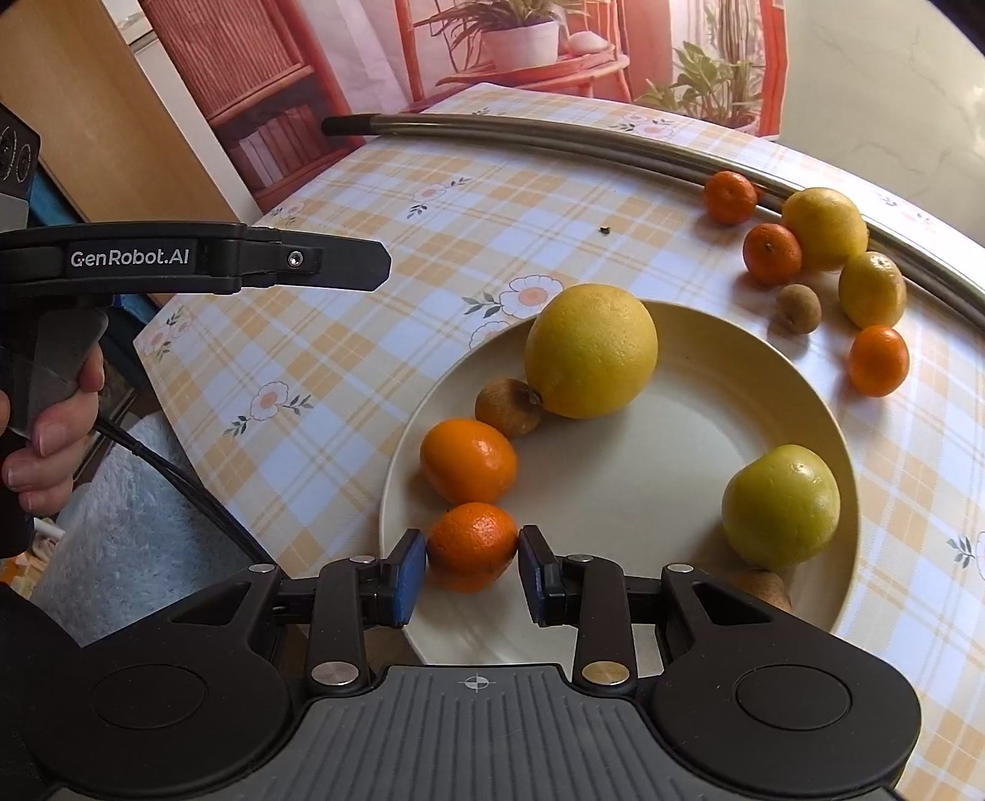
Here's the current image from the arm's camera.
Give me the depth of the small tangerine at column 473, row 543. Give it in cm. roughly 13.4 centimetres
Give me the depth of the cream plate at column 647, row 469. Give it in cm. roughly 19.1 centimetres
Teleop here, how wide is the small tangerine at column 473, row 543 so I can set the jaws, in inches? roughly 1.2 inches
